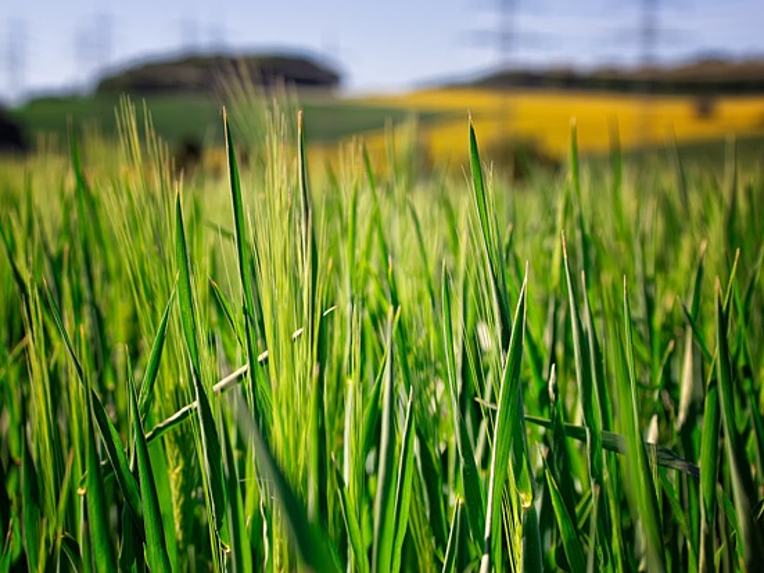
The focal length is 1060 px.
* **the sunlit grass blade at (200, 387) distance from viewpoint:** 65 cm
